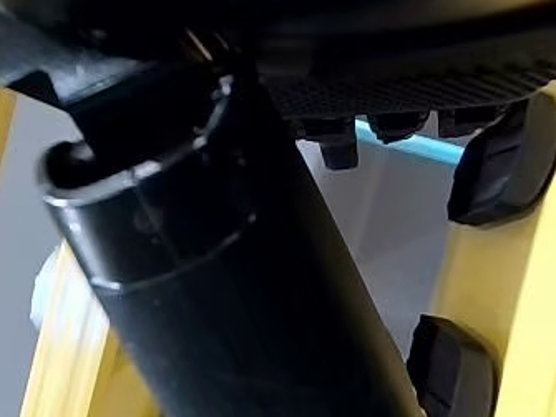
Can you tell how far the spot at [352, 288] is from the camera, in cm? 6.9cm
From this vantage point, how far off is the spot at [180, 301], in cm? 6.1cm
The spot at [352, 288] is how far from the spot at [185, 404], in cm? 2.8cm
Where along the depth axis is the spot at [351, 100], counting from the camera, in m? 0.078m
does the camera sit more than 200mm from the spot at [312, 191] no
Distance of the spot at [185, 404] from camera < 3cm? no
